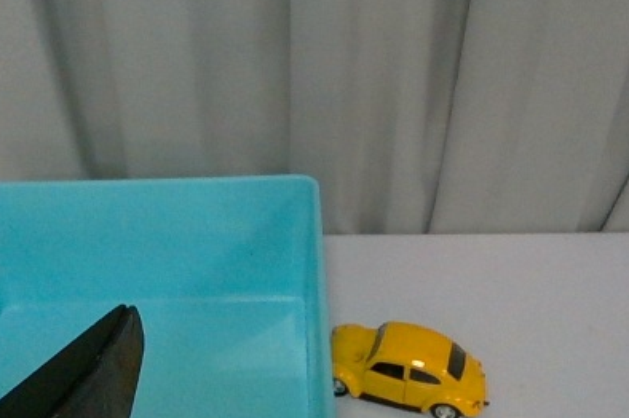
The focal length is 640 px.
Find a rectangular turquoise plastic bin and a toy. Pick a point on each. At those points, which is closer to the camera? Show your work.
Rectangular turquoise plastic bin: pixel (15, 267), depth ≈ 44.6 cm
Toy: pixel (401, 366), depth ≈ 37.8 cm
Comparison: 37.8 < 44.6
Closer to the camera: toy
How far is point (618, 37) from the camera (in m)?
0.433
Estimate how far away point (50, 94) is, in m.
0.445
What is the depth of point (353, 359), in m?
0.396
